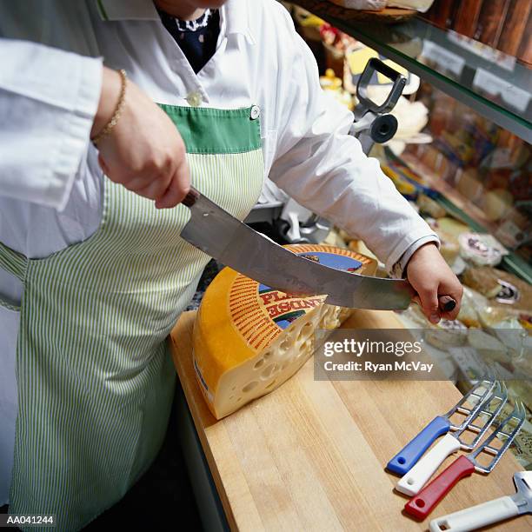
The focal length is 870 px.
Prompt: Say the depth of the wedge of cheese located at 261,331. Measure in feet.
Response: From where the picture was taken, the wedge of cheese located at 261,331 is about 4.0 feet away.

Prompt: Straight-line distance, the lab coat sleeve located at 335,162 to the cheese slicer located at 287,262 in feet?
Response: From the lab coat sleeve located at 335,162 to the cheese slicer located at 287,262 it is 0.7 feet.

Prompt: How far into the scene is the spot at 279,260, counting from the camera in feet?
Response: The spot at 279,260 is at a depth of 3.9 feet.

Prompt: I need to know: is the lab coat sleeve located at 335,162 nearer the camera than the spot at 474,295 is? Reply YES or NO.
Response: YES

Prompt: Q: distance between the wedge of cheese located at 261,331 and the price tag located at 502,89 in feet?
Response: distance from the wedge of cheese located at 261,331 to the price tag located at 502,89 is roughly 1.7 feet

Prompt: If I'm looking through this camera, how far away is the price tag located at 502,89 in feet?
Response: The estimated depth of the price tag located at 502,89 from the camera is 4.3 feet.

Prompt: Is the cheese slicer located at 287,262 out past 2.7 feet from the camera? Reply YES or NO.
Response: YES

